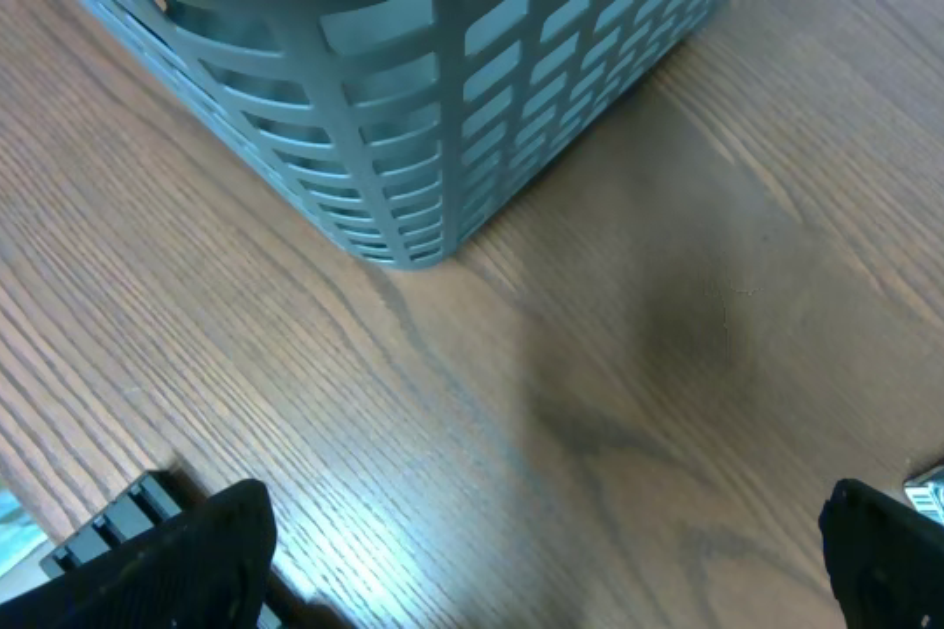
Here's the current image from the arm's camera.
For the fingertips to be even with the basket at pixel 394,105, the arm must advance 10.8cm.
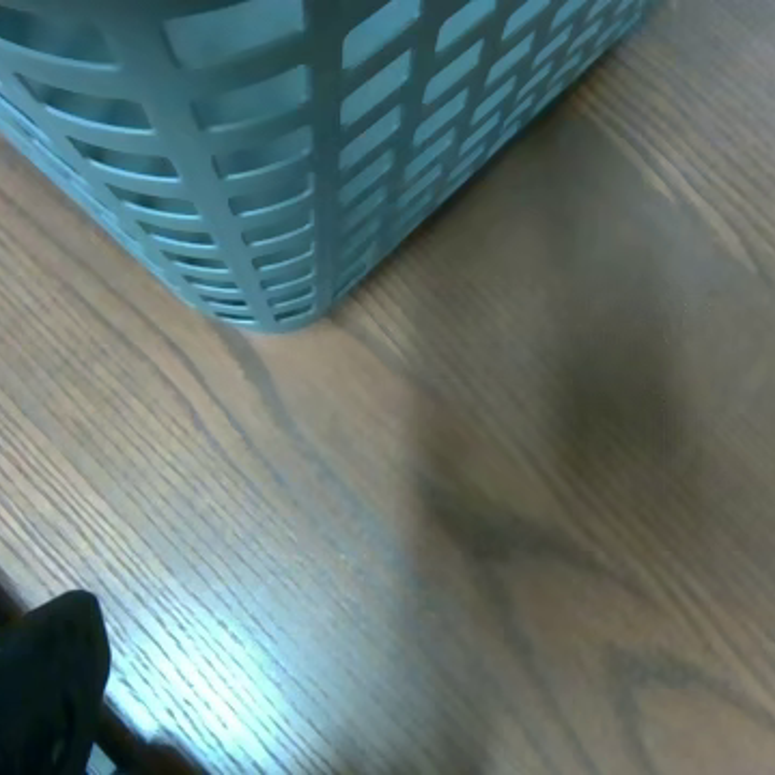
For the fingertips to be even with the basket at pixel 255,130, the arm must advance 10.8cm.
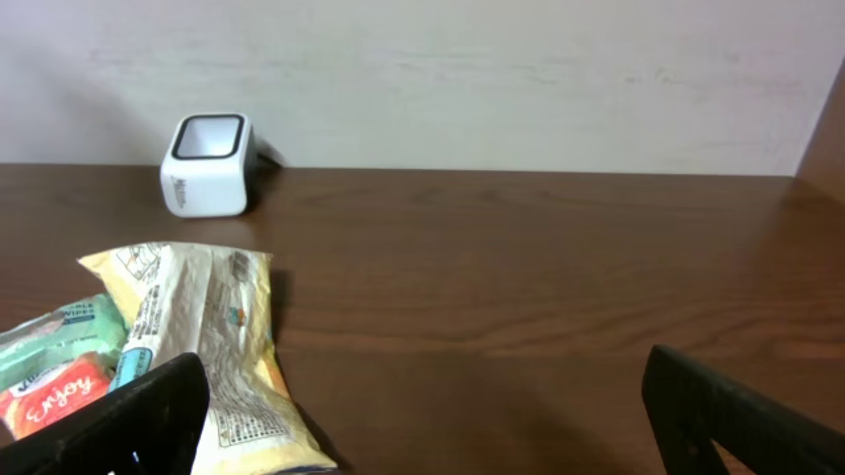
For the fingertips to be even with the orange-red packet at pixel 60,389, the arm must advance 10.4cm.
